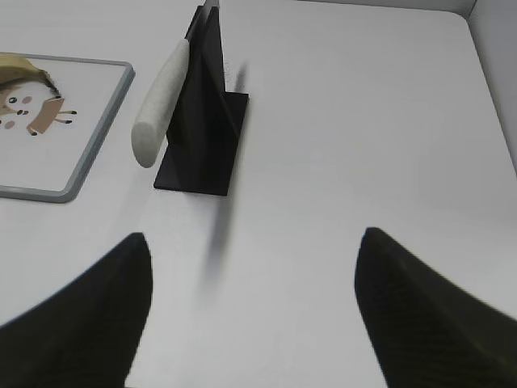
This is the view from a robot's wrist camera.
1. Compute the distance from the fingertips to the knife handle located at [155, 115]. Answer in inches.
7.1 inches
